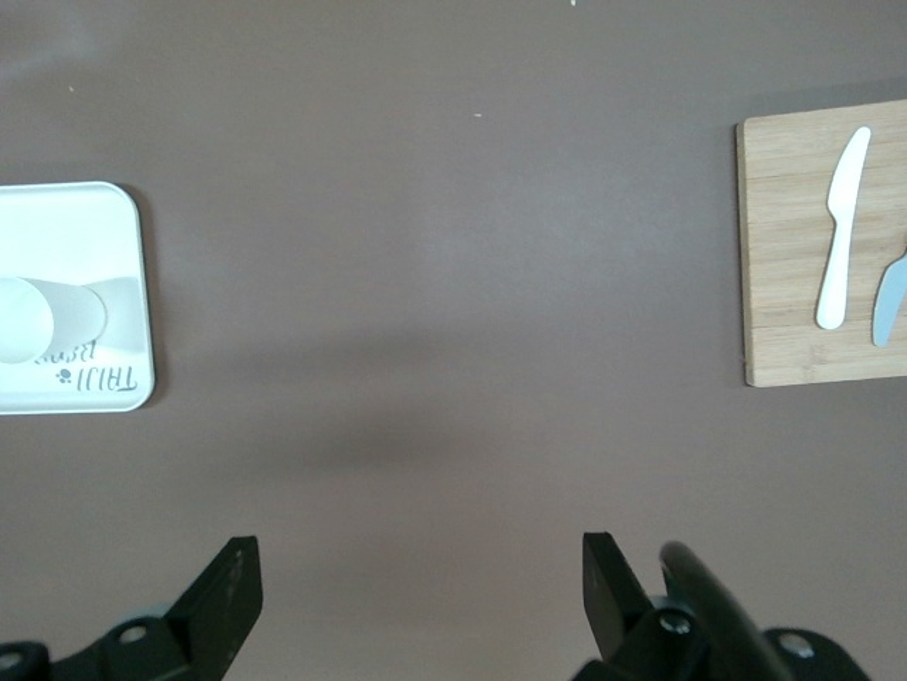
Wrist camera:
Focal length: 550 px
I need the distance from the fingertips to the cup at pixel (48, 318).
443 mm

